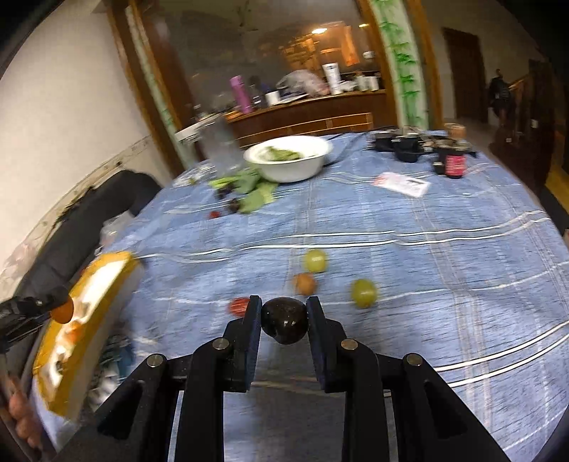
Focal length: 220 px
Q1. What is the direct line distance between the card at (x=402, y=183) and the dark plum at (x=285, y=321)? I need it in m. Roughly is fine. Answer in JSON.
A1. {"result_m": 0.30}

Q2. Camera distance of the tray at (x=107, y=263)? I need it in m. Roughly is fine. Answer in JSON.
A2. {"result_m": 0.33}

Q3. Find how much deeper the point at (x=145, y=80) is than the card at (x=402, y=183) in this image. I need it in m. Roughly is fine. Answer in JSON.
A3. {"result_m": 0.70}

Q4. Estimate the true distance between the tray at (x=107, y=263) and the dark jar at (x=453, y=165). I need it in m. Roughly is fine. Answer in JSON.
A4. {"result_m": 0.65}

